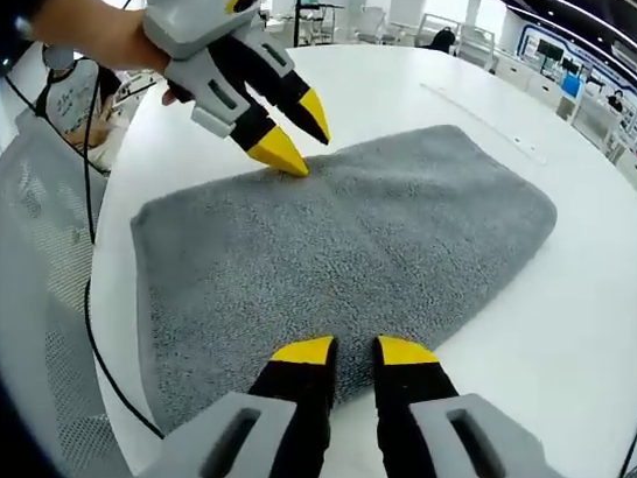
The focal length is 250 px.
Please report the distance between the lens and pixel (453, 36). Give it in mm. 1616
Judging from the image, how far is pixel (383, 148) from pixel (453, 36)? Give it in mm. 2770
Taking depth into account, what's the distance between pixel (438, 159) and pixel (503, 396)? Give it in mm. 214
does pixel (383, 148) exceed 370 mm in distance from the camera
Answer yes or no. No
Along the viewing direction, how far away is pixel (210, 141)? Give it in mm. 264
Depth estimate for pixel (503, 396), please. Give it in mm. 99
